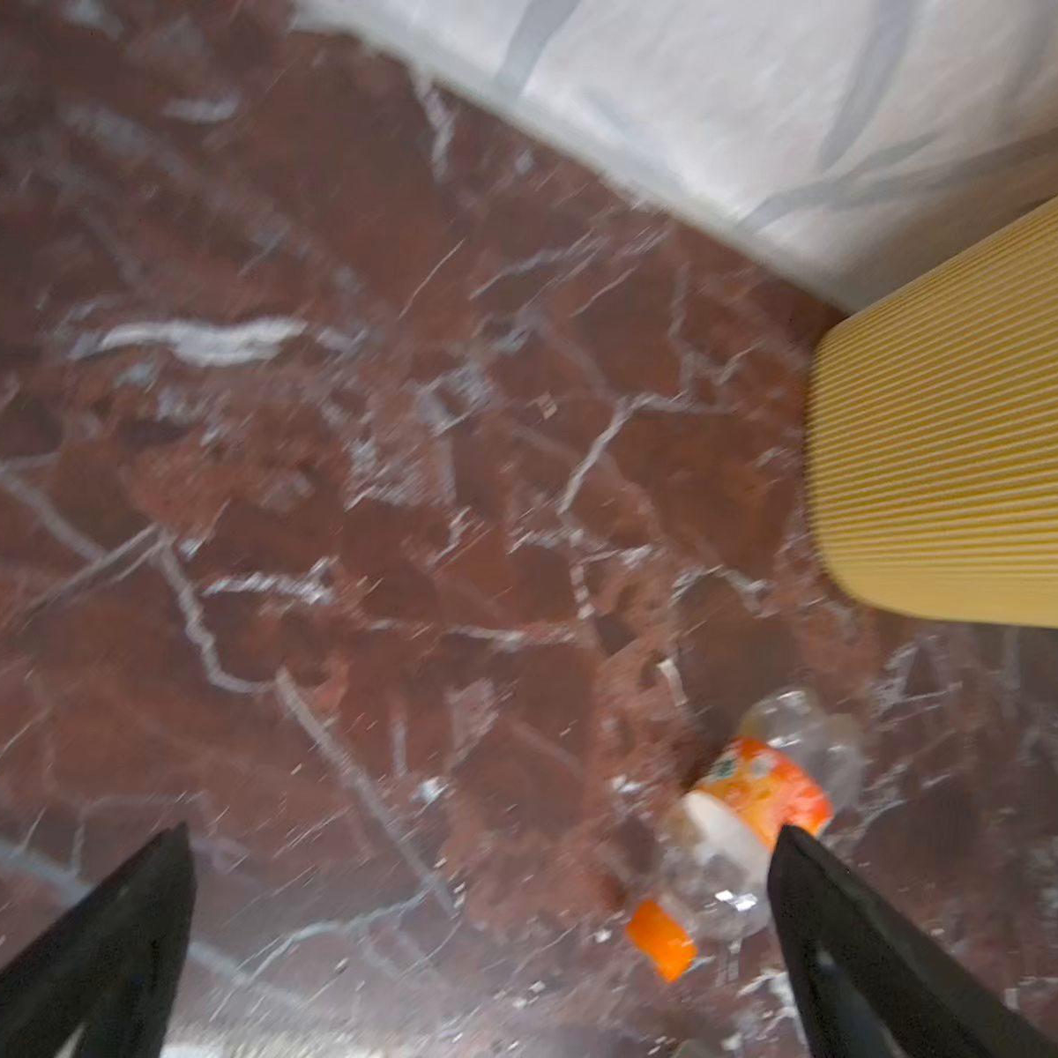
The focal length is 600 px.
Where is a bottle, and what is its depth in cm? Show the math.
Location: (786, 773)
Endpoints: (653, 962), (825, 713)
Apparent size = √((825 - 653)² + (962 - 713)²) = 303 px
Physical size ≈ 14.8 cm
Depth = focal length · physical size / apparent size = 600 · 14.8 / 303 = 29.3 cm
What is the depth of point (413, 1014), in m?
0.277
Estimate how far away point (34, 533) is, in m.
0.246
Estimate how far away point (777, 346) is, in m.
0.418
